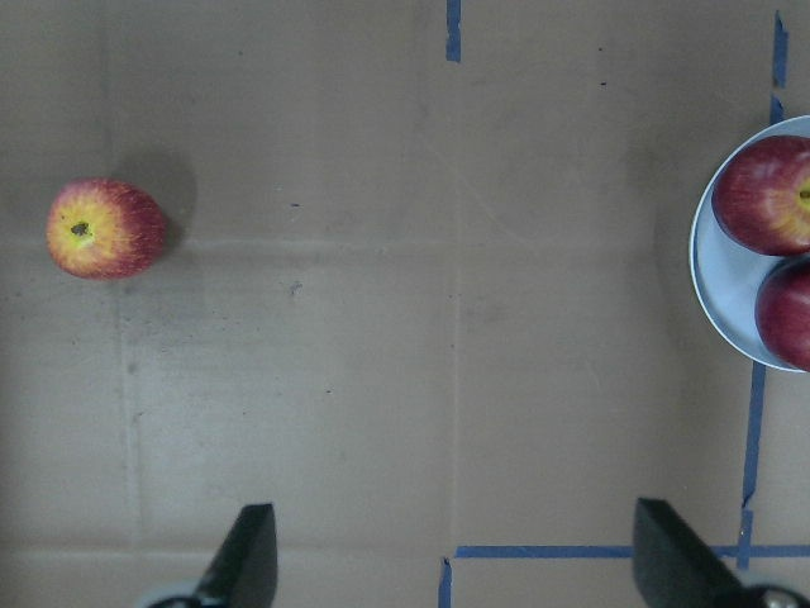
(1) Required end-effector translation to the apple located at [105, 231]?
Solution: Left 20.2cm, then up 8.3cm, then forward 21.4cm.
